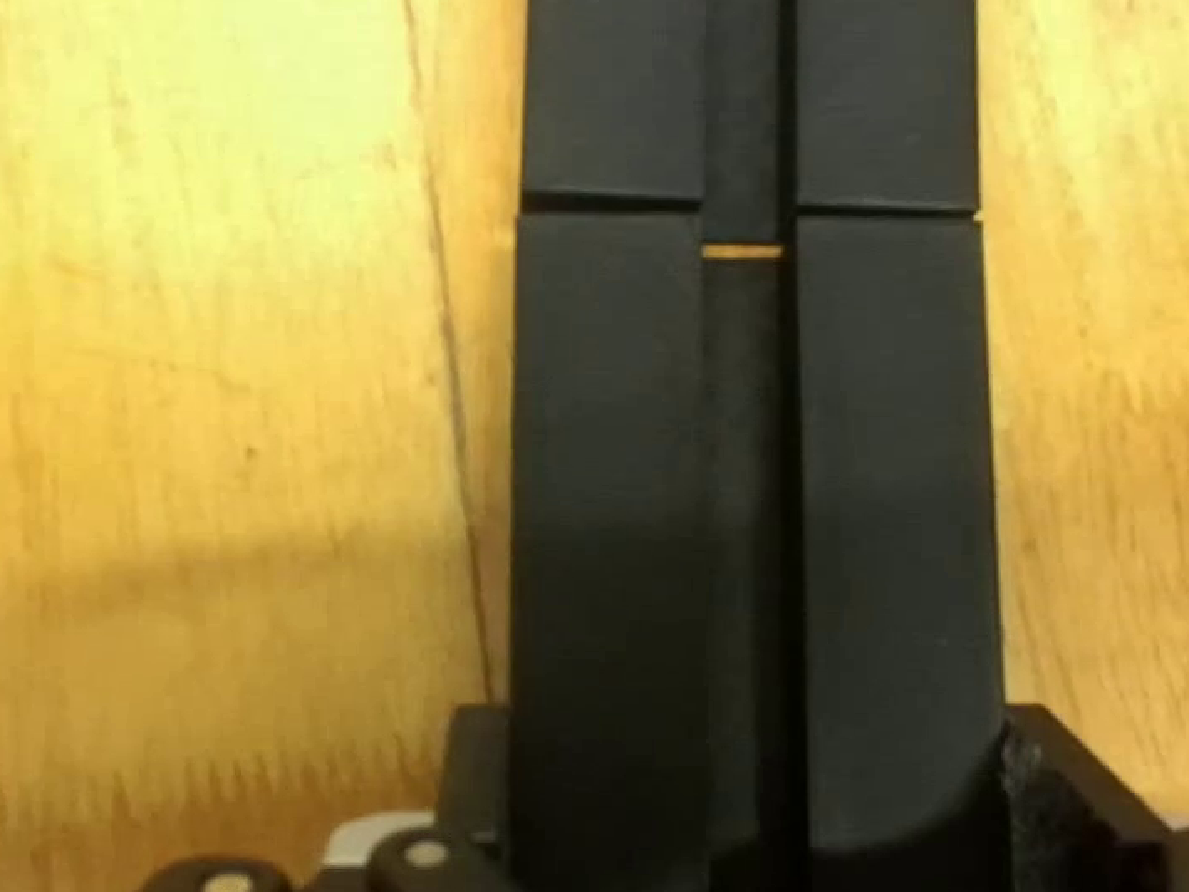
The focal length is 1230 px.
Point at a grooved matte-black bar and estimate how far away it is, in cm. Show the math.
Position in the image: (887, 108)
Opposite edges: (795, 100), (975, 100)
Apparent span = 975 - 795 = 180 px
True span ~ 2.5 cm
Depth = focal length * true span / apparent span = 1230 * 2.5 / 180 = 17.1 cm
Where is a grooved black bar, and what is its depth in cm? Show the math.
Position in the image: (611, 41)
Opposite edges: (528, 93), (704, 95)
Apparent span = sqrt((704 - 528)**2 + (95 - 93)**2) = 176 px
True span ~ 2.4 cm
Depth = focal length * true span / apparent span = 1230 * 2.4 / 176 = 16.8 cm
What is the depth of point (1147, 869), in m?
0.129
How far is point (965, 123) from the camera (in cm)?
17.0
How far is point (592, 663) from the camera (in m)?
0.155
